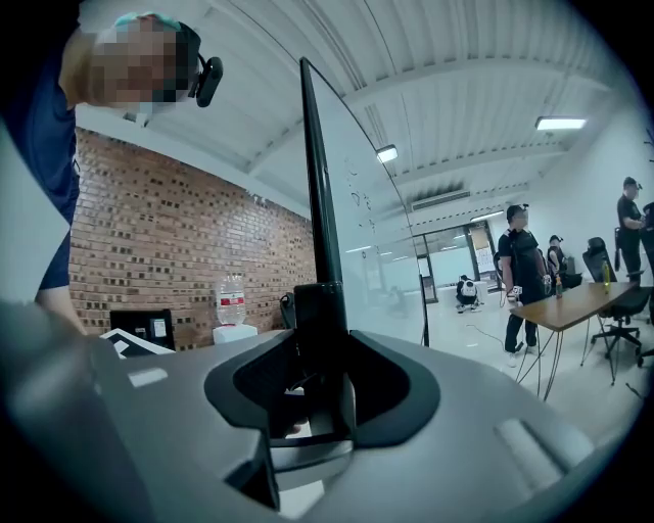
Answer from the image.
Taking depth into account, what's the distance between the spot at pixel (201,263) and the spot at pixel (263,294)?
68 cm.
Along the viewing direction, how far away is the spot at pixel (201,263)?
104 cm.
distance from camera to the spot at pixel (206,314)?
100 cm.
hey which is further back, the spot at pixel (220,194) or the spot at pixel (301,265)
The spot at pixel (301,265).
